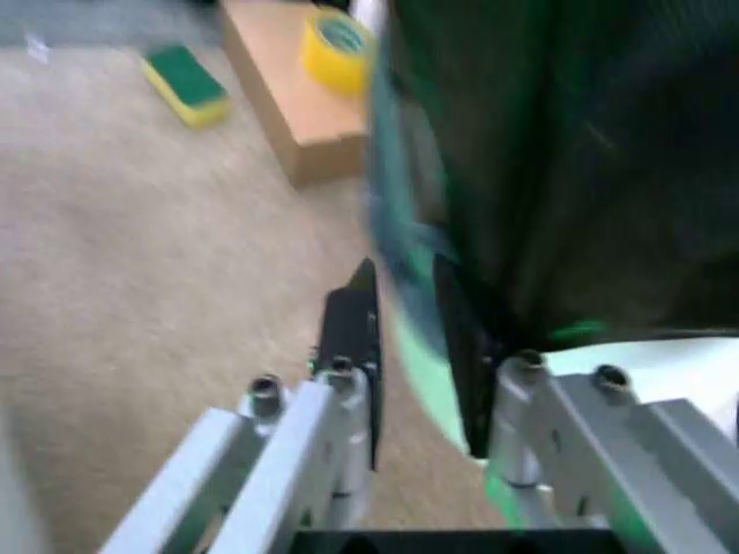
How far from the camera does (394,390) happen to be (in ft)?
1.407

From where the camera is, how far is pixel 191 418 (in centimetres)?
33.8

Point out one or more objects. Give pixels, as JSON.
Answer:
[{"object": "trash bin", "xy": [410, 345]}]
